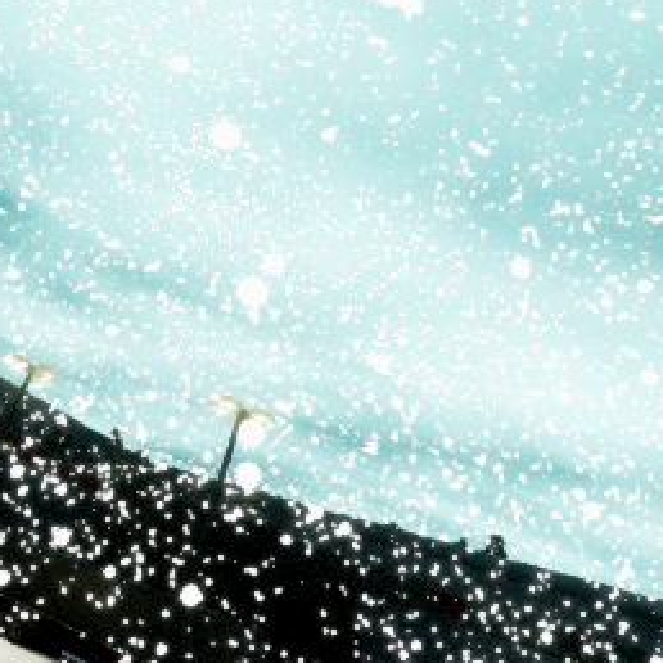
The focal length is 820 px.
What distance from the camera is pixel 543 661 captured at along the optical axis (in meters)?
46.3

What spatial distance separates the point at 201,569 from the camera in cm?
4254

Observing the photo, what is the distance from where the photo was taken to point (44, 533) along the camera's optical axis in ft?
169

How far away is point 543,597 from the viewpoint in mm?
47324

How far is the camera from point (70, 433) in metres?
52.1

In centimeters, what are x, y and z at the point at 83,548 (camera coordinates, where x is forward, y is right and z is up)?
(4594, -1353, -1127)

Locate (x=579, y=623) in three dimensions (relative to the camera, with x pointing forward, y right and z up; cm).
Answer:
(4634, 1131, -1325)

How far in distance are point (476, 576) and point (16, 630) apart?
24.2 meters

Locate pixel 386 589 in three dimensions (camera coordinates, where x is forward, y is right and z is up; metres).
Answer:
(50.50, 2.46, -13.47)

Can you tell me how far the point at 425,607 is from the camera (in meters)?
49.4

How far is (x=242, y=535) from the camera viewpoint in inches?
1669

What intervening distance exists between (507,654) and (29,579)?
23733 mm

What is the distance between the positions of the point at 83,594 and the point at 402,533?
19.0 m

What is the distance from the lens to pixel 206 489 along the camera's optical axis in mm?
56866

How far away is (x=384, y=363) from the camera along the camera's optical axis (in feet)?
23.0
